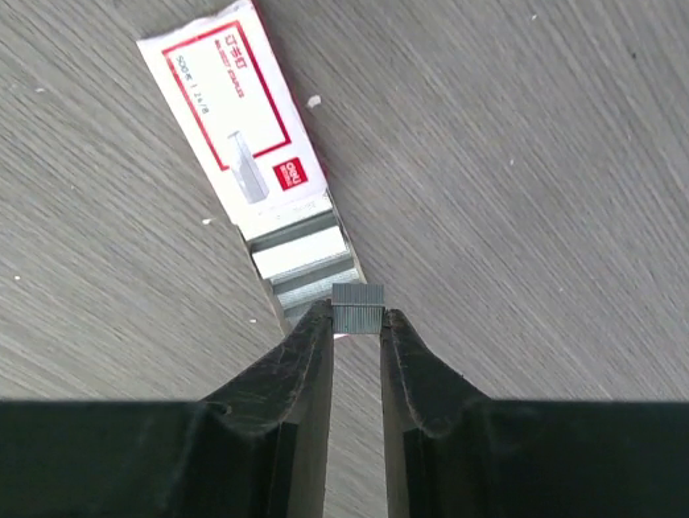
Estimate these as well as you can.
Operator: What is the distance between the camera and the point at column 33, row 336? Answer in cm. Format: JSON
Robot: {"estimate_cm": 21.9}
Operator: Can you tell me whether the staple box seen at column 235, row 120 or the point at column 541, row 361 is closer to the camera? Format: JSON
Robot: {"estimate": "staple box seen at column 235, row 120"}
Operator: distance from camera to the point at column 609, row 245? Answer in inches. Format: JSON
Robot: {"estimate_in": 8.9}
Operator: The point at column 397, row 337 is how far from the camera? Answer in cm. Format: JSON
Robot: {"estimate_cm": 11.3}
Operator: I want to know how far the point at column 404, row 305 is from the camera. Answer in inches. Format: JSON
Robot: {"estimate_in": 9.1}
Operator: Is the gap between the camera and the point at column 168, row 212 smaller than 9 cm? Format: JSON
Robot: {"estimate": false}
